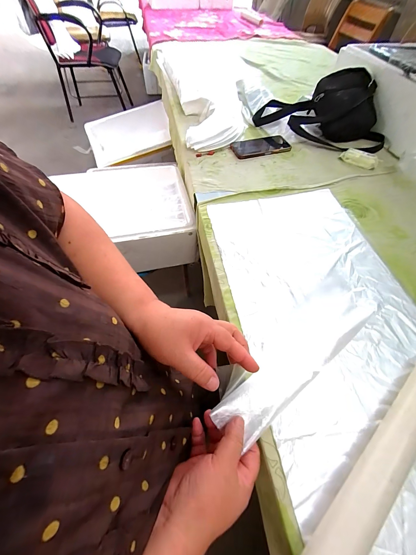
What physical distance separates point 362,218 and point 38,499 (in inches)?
25.39

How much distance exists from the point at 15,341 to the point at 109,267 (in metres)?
0.16

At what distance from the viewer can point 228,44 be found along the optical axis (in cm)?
146.8

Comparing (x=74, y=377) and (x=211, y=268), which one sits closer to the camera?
(x=74, y=377)

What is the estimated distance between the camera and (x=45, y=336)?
15.9cm

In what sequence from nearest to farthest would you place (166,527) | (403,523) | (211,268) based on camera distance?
(166,527) < (403,523) < (211,268)

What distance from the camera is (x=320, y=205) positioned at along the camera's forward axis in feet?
1.78

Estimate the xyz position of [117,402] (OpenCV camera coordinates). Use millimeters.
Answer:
(-73, 101, 192)

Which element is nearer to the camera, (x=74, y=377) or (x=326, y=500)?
(x=74, y=377)

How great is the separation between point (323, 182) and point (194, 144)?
362mm

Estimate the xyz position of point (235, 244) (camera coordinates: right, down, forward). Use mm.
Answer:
(56, -66, 476)

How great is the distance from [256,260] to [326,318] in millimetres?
158

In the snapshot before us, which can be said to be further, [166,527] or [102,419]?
[166,527]

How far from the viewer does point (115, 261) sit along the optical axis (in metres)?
0.30

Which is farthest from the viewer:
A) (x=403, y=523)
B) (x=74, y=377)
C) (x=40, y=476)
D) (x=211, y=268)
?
(x=211, y=268)

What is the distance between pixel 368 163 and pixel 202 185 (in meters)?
0.45

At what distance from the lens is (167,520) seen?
0.735ft

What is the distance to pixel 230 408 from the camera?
0.989 ft

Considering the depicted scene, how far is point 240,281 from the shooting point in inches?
16.92

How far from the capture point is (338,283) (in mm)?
425

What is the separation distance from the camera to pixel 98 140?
61.76 inches

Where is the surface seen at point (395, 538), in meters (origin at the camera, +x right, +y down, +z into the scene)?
(0.196, 0.273, 0.249)

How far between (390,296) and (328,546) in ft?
1.17
